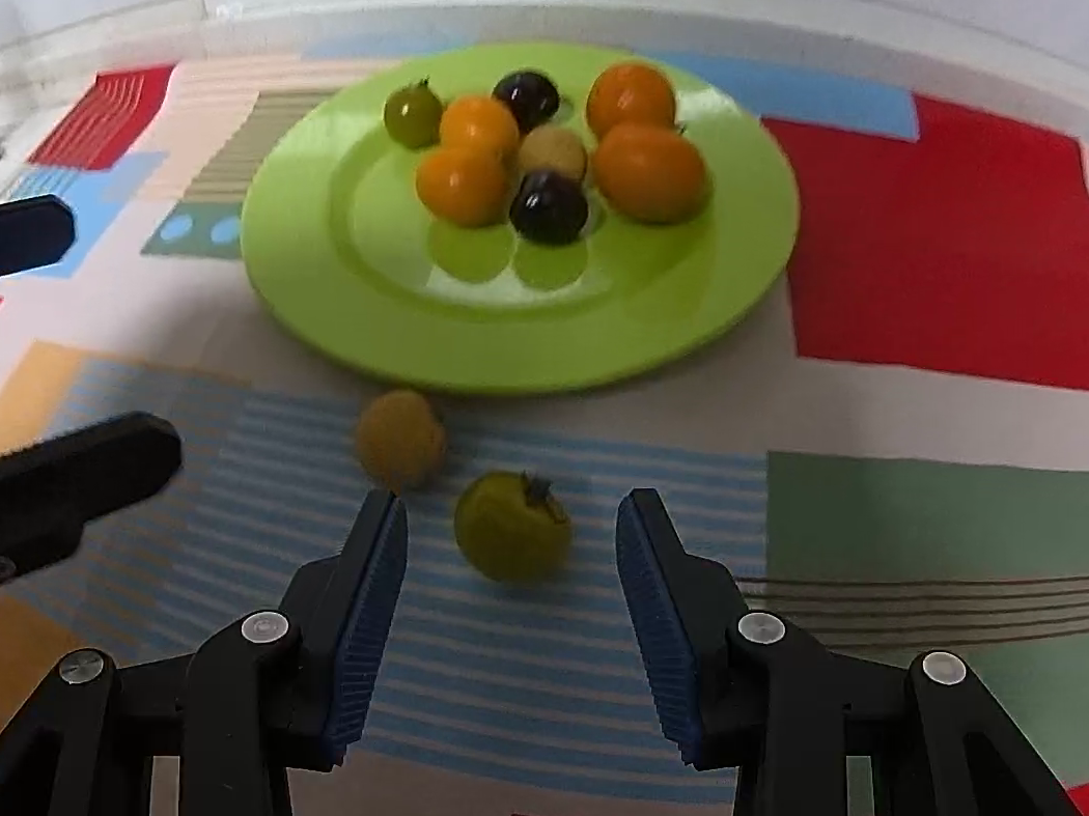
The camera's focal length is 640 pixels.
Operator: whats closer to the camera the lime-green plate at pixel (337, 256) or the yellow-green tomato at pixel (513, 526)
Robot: The yellow-green tomato
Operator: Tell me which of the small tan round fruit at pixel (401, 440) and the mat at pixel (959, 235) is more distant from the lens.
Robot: The mat
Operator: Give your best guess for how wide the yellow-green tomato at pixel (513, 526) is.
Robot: 2.9 cm
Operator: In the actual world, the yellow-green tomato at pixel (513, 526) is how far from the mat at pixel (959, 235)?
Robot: 23.3 cm
